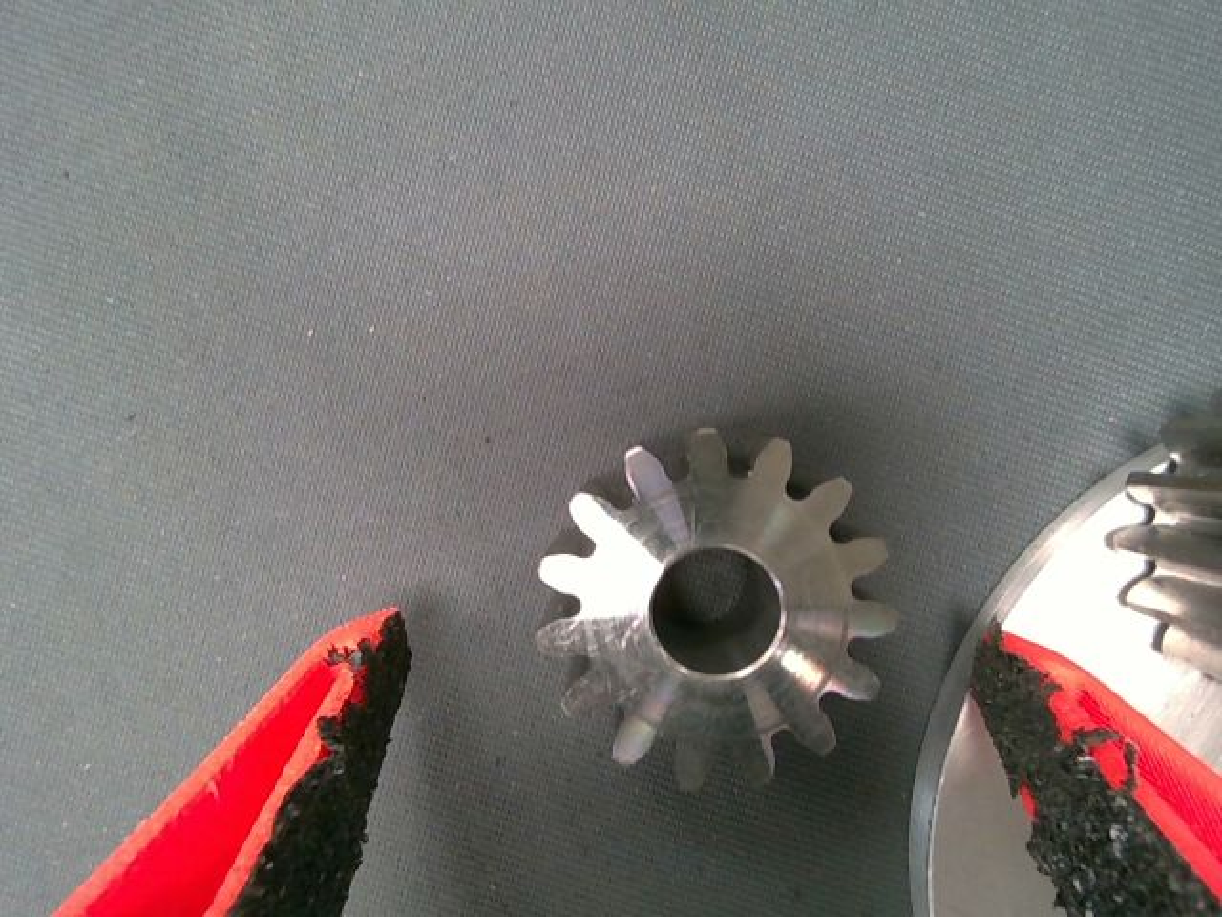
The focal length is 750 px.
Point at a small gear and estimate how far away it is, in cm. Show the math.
Position in the image: (715, 667)
Endpoints: (639, 447), (774, 734)
Size in the image = √((774 - 639)² + (734 - 447)²) = 317 px
Real size ≈ 3.6 cm
Depth = focal length × real size / size in the image = 750 × 3.6 / 317 = 8.5 cm
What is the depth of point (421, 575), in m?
0.110
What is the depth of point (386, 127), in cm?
10.7
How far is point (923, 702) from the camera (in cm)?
11.1
